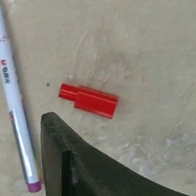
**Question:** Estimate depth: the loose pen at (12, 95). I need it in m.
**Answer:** 0.235 meters.

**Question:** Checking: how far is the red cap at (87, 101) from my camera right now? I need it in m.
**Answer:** 0.229 meters.

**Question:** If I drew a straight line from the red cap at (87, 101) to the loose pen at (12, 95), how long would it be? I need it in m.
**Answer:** 0.047 meters.

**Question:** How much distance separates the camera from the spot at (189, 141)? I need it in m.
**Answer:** 0.246 meters.

